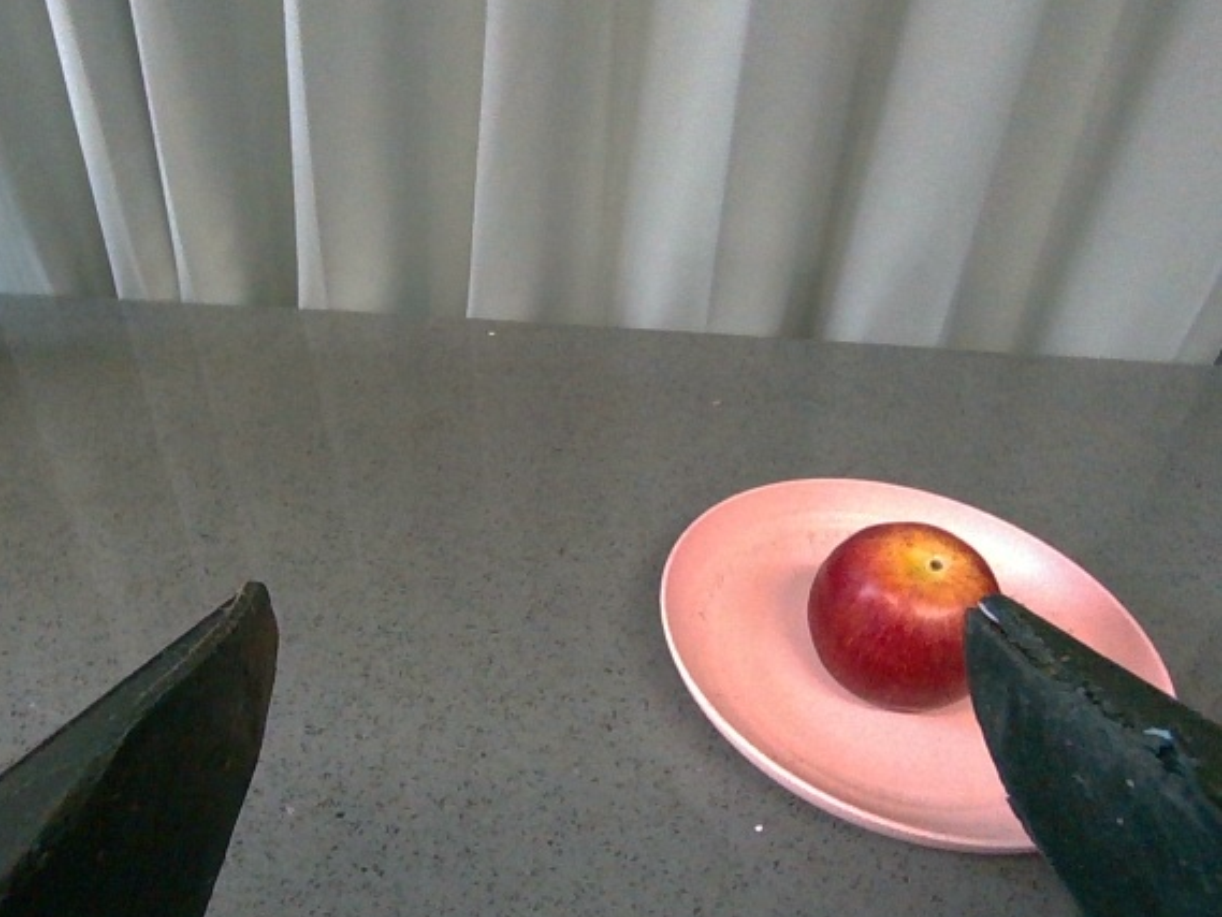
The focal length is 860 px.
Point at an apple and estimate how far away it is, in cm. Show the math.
Pixel: (894, 610)
Edge pixels: (867, 700), (925, 525)
Span in the image = sqrt((925 - 867)^2 + (700 - 525)^2) = 184 px
Actual span: about 8.0 cm
Depth = focal length * actual span / span in the image = 860 * 8.0 / 184 = 37.4 cm
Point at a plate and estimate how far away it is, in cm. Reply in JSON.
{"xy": [759, 598], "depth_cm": 44.5}
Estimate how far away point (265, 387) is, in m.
0.65
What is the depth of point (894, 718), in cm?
38.0
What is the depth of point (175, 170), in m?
0.69
